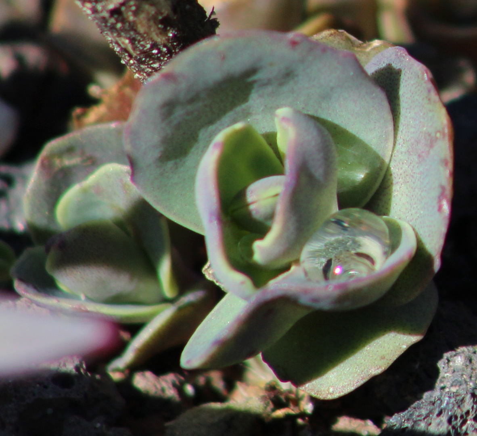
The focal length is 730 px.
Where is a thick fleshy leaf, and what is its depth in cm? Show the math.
Pixel: (237, 99)
Edges: (126, 143), (361, 69)
Size in pixels = √((361 − 126)² + (143 − 69)²) = 246 px
True size ≈ 1.3 cm
Distance = focal length × true size ÷ size in pixels = 730 × 1.3 ÷ 246 = 3.9 cm
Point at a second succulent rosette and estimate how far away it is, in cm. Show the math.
Pixel: (302, 197)
Edges: (244, 34), (365, 380)
Size in pixels = √((365 − 244)² + (380 − 34)²) = 367 px
True size ≈ 1.9 cm
Distance = focal length × true size ÷ size in pixels = 730 × 1.9 ÷ 367 = 3.8 cm
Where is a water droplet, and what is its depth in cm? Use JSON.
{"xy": [346, 246], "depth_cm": 3.7}
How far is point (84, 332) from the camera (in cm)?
4.9
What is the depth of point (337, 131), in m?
0.040
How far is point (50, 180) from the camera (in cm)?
5.0
